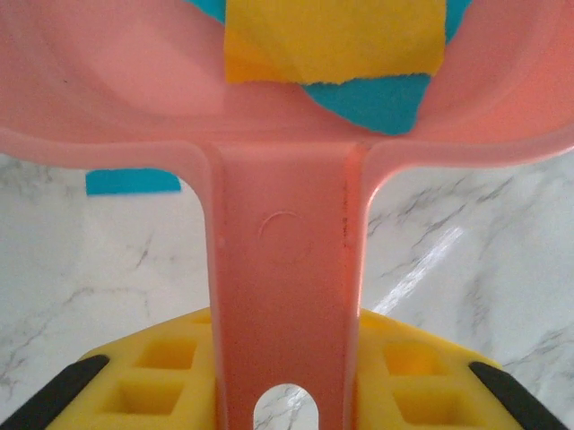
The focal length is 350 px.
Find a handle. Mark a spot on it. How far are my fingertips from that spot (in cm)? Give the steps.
Where the fingertips would meet: at (289, 322), depth ≈ 9.5 cm
Handle: at (285, 219), depth ≈ 5.9 cm
Ahead = object depth - fingertip depth = 5.9 - 9.5 = -3.6 cm
Right of the fingertips ≈ -0.1 cm
Down from the fingertips ≈ -2.9 cm
Straight-line distance = √(ahead² + right² + down²) = √((-3.6)² + (-0.1)² + (-2.9)²) = 4.6 cm
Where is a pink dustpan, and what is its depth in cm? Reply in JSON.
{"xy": [108, 85], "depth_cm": 8.6}
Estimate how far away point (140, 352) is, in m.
0.07
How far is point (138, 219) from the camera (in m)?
0.21
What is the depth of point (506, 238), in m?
0.24
